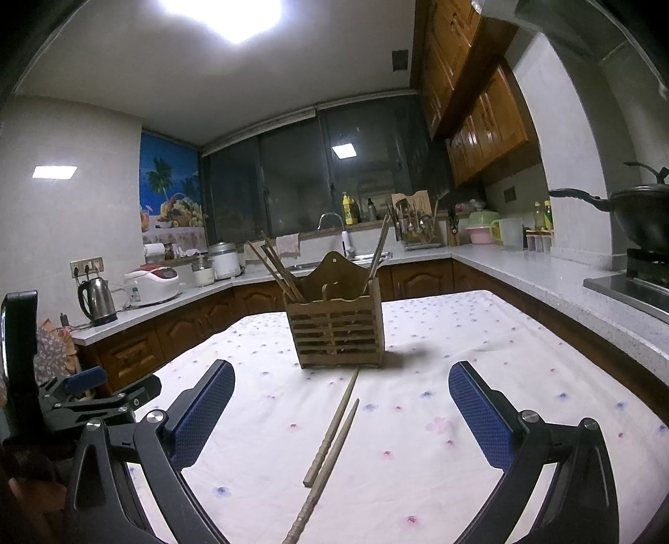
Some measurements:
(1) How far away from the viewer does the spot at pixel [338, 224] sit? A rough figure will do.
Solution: Looking through the camera, the spot at pixel [338, 224] is about 81 in away.
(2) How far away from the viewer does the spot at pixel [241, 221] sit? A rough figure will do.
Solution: Looking through the camera, the spot at pixel [241, 221] is about 93 in away.
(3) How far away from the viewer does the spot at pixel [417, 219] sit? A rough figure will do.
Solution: Looking through the camera, the spot at pixel [417, 219] is about 66 in away.
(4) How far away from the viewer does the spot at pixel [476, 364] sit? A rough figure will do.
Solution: Looking through the camera, the spot at pixel [476, 364] is about 13 in away.
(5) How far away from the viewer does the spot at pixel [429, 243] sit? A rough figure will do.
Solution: Looking through the camera, the spot at pixel [429, 243] is about 68 in away.
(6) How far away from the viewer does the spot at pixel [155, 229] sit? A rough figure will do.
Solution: Looking through the camera, the spot at pixel [155, 229] is about 67 in away.
